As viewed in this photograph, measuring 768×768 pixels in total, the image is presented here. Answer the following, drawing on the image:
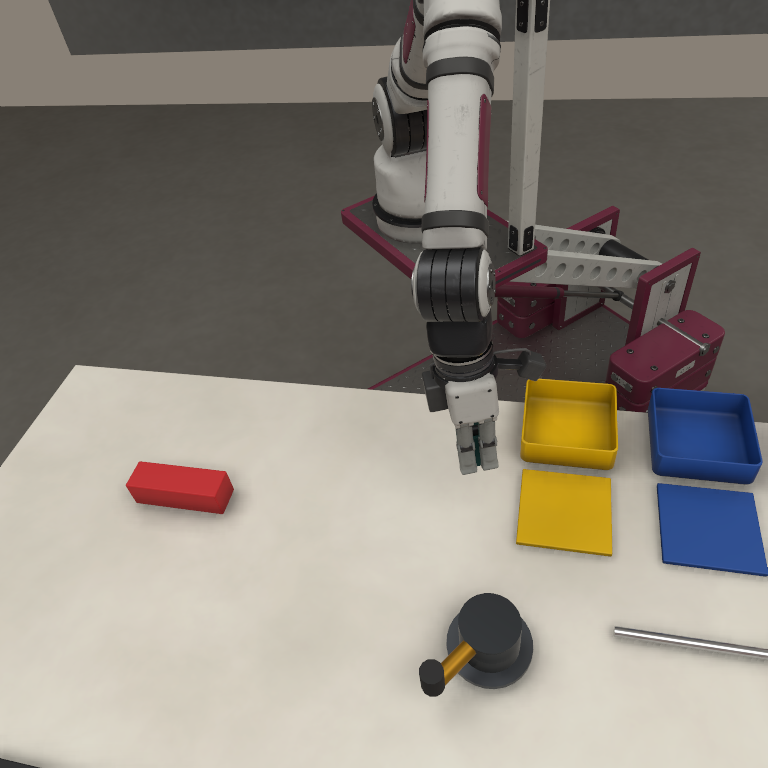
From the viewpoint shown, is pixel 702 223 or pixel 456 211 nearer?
pixel 456 211

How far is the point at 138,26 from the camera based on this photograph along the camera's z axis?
14.775 feet

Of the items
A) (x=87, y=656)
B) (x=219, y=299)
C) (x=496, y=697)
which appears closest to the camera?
(x=496, y=697)

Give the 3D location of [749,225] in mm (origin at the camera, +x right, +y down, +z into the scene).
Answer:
(1386, -601, 2556)

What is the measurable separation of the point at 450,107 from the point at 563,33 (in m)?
3.960

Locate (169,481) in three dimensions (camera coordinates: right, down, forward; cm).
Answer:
(-30.5, 13.9, 95.8)

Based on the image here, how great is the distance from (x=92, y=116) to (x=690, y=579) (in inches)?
163.96

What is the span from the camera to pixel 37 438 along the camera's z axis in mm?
1107

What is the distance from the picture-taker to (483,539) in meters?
0.892

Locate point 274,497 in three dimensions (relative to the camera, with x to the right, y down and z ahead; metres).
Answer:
(-0.158, 0.164, 0.975)

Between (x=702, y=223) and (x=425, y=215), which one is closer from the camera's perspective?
(x=425, y=215)

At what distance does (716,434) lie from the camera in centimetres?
96.9

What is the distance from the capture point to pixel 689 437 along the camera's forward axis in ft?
3.182

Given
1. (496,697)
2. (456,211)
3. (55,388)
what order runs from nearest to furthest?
(456,211)
(496,697)
(55,388)

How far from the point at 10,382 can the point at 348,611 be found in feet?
6.557

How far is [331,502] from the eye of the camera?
37.74 inches

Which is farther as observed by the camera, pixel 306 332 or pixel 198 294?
pixel 198 294

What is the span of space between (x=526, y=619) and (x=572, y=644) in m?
0.058

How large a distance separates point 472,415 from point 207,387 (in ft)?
1.936

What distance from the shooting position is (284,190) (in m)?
3.107

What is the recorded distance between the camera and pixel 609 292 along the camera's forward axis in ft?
5.663

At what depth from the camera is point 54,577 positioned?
0.919m

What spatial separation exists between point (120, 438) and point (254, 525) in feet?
0.996
